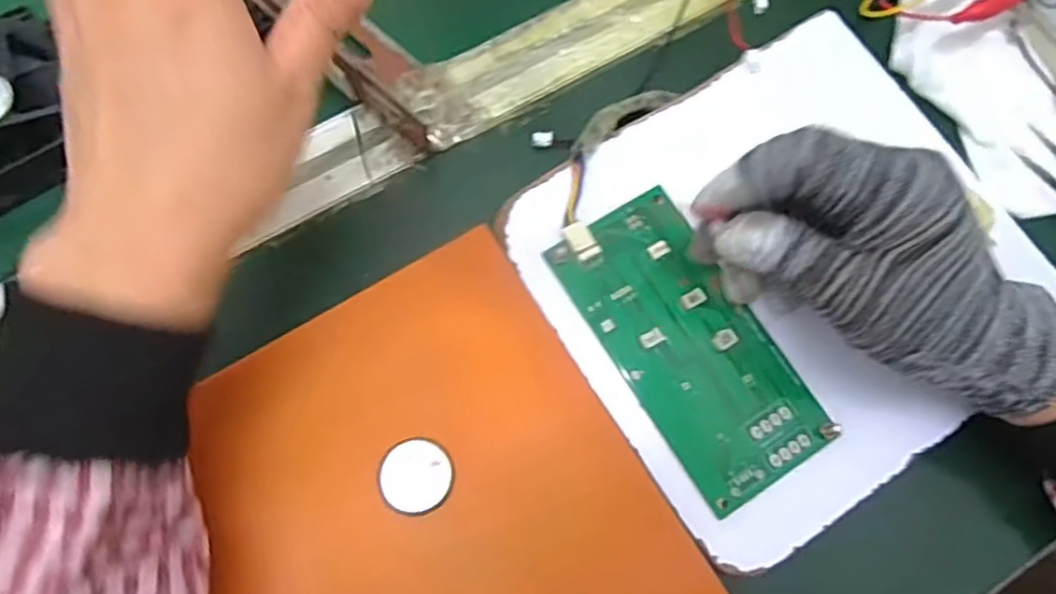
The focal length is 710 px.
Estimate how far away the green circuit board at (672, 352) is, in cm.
30.6
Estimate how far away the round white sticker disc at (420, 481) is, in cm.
28.4
